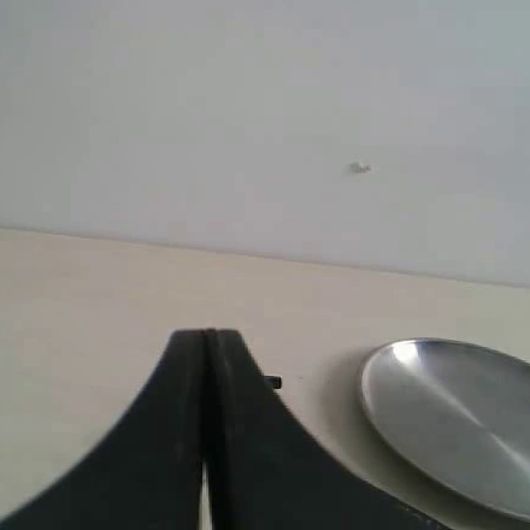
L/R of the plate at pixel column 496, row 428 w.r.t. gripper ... right
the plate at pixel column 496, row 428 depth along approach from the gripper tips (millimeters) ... 274
